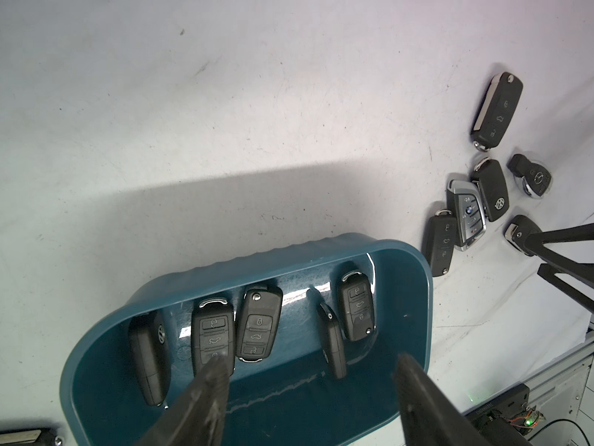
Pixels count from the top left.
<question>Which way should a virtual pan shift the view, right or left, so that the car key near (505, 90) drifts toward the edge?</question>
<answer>Left.</answer>
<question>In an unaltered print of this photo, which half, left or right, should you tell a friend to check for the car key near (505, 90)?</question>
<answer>Right.</answer>
